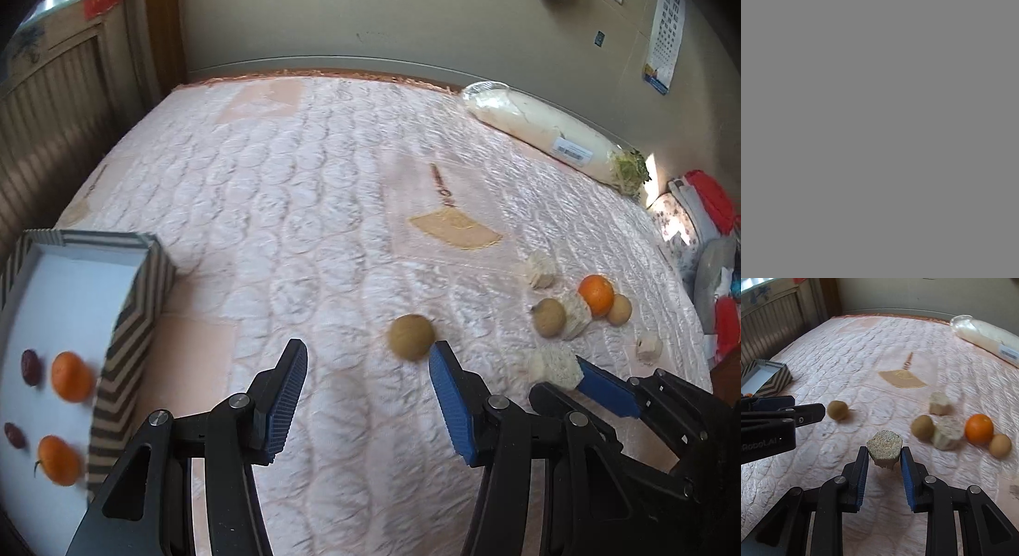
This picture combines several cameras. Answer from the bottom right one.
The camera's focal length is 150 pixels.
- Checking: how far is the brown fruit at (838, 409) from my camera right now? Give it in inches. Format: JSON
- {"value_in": 6.5}
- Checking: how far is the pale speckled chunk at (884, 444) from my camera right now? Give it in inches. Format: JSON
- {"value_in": 4.6}
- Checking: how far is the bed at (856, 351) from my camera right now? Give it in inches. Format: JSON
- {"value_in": 11.1}
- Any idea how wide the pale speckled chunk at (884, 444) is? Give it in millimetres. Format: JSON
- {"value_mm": 28}
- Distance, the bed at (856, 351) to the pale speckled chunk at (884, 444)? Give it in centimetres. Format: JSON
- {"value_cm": 23.0}
